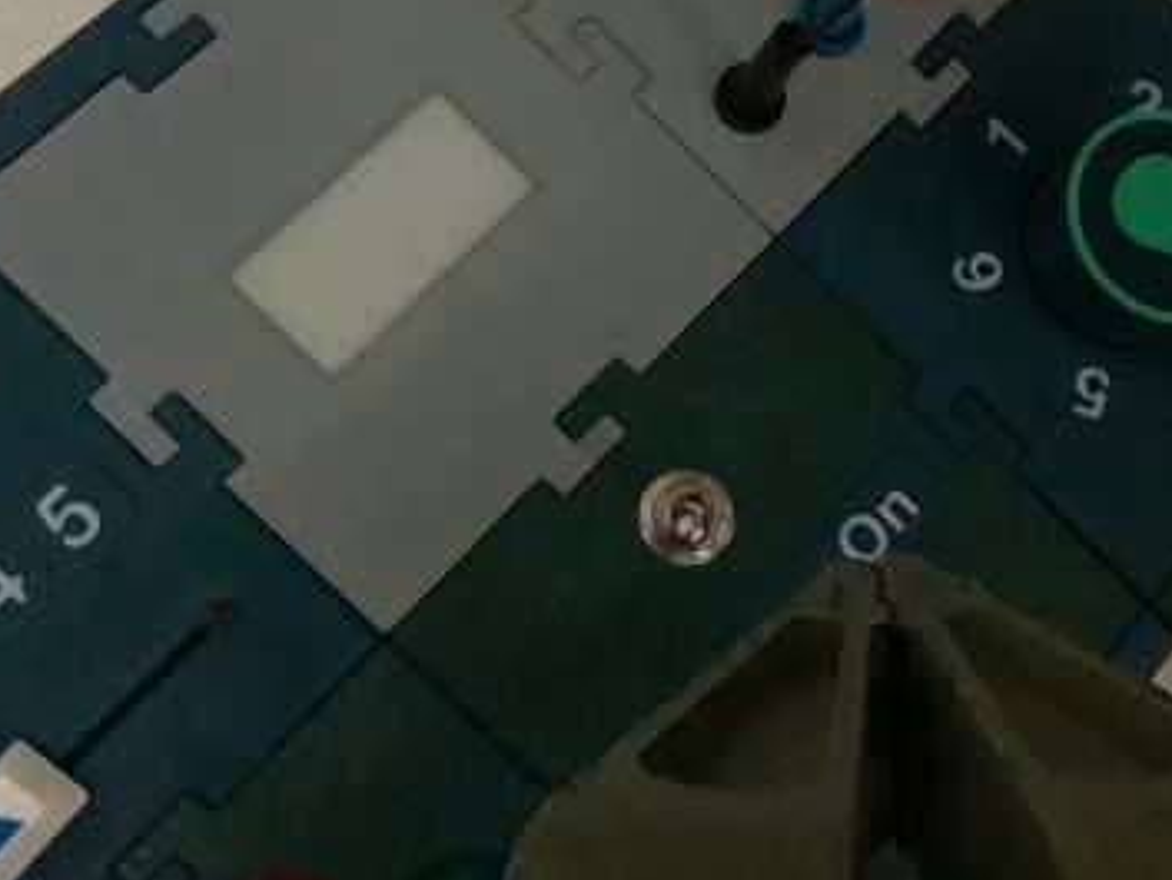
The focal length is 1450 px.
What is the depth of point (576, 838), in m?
0.08
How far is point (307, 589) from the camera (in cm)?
23.8
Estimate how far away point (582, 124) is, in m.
0.26
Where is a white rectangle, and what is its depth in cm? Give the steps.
Position in the image: (383, 237)
Edge pixels: (278, 329), (484, 136)
Span in the image = √((484 - 278)² + (329 - 136)²) = 282 px
True span ≈ 4.9 cm
Distance from the camera = focal length × true span / span in the image = 1450 × 4.9 / 282 = 25.2 cm
